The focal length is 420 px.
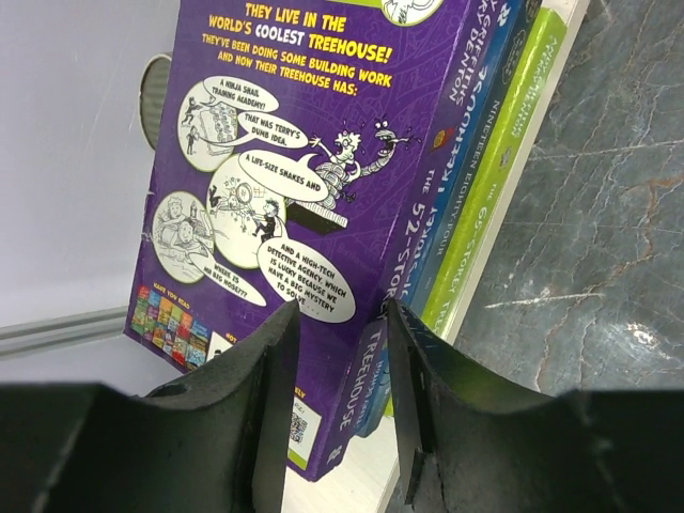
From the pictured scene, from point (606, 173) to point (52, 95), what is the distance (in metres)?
0.458

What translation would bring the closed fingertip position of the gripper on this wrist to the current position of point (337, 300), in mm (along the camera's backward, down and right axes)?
(-6, -3, -2)

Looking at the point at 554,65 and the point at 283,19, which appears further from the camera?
the point at 554,65

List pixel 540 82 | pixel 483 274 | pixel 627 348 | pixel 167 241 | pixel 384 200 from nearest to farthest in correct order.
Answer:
1. pixel 384 200
2. pixel 540 82
3. pixel 167 241
4. pixel 627 348
5. pixel 483 274

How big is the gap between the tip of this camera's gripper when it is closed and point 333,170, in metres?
0.050

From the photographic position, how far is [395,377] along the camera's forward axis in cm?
11.9

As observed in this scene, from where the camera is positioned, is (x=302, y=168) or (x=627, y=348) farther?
(x=627, y=348)

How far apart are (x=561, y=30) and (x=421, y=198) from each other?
0.309 feet

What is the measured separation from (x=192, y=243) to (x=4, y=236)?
0.386 meters

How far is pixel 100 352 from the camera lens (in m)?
0.592

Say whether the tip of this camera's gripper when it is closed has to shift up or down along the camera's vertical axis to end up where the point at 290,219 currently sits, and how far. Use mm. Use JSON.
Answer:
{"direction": "up", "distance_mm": 34}

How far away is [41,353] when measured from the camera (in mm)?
544

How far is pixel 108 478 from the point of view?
3.7 cm

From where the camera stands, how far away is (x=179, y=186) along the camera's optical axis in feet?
0.624

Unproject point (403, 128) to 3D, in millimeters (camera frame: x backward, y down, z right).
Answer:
(-137, -42, 18)

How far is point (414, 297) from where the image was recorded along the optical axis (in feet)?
0.585

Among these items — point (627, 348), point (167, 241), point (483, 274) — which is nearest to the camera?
point (167, 241)

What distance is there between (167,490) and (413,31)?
0.137 m

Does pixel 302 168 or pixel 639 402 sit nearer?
pixel 639 402

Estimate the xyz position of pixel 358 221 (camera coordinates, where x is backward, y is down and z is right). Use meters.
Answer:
(-0.148, -0.013, 0.004)

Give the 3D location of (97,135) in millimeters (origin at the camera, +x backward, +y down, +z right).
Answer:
(-435, -129, -262)

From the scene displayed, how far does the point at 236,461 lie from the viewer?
0.066 m

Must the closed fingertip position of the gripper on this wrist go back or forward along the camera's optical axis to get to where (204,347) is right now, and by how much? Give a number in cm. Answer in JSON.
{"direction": "forward", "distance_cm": 4.4}

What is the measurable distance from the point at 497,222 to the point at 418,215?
0.240ft

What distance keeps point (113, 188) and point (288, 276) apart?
0.415m

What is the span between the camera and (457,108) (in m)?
0.140

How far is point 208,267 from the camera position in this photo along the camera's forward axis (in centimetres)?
18.7
